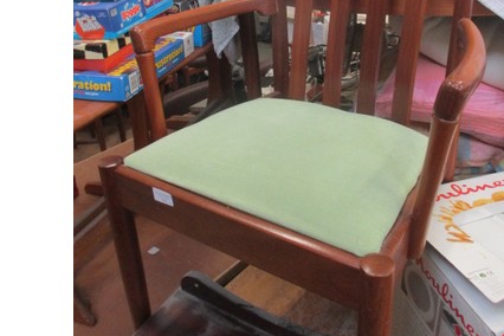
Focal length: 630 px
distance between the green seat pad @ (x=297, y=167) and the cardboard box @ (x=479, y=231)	0.41m.
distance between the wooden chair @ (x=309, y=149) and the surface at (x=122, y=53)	0.58m.
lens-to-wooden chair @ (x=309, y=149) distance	1.14m.
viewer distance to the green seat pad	1.10m.
